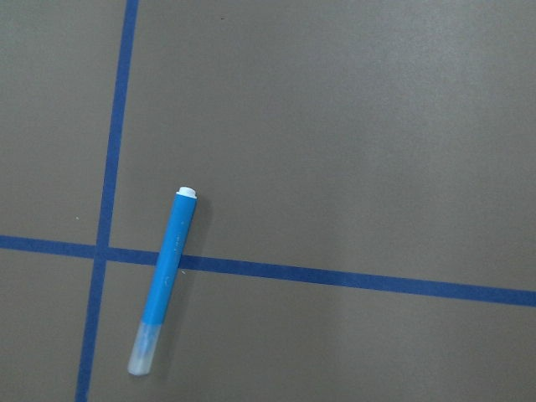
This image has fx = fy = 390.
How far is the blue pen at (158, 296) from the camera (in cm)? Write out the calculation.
Actual size ≈ 13.3 cm
Opposite edges: (137, 374), (189, 188)
Apparent size = √((189 − 137)² + (374 − 188)²) = 193 px
Depth = focal length × actual size / apparent size = 390 × 13.3 / 193 = 26.9 cm
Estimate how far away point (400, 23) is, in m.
0.278
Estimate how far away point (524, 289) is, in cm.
25.2
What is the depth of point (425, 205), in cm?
26.4
